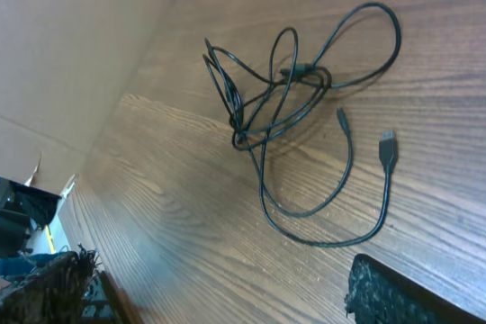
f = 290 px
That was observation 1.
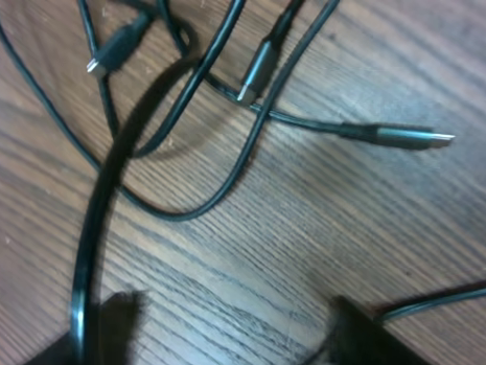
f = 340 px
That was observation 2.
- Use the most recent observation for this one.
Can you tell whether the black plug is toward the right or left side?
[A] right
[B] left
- [B] left
